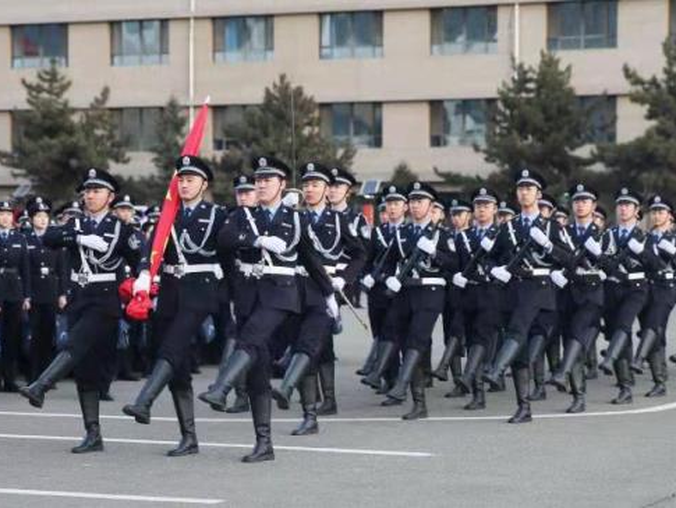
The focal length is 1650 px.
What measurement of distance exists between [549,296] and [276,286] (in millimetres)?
3615

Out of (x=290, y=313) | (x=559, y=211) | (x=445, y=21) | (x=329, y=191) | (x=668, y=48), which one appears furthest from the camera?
(x=445, y=21)

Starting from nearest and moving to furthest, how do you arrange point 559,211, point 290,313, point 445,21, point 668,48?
point 290,313
point 559,211
point 668,48
point 445,21

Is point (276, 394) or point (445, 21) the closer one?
point (276, 394)

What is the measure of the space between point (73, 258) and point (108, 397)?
13.3 ft

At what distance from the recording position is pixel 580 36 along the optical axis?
53916mm

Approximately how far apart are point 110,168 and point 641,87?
776 inches

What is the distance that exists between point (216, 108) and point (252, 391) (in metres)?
47.0

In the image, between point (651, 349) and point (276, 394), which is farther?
point (651, 349)

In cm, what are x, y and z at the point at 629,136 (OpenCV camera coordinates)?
(944, -382, 5345)

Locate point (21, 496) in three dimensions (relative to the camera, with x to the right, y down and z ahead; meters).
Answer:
(-1.96, 1.50, 10.31)

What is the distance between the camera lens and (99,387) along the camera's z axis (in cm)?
1267

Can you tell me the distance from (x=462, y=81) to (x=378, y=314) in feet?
128

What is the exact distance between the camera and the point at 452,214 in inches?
701

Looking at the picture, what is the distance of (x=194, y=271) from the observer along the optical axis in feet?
40.5

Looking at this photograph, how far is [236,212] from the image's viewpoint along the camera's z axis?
12.4 meters

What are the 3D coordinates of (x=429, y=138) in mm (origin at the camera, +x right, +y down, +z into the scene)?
(3136, -3920, 56355)

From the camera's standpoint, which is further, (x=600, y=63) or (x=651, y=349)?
(x=600, y=63)

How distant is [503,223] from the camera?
15.5 meters

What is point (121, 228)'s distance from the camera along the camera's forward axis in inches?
508

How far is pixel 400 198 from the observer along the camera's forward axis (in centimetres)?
1637

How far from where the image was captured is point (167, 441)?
43.1 feet

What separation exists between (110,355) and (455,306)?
530cm
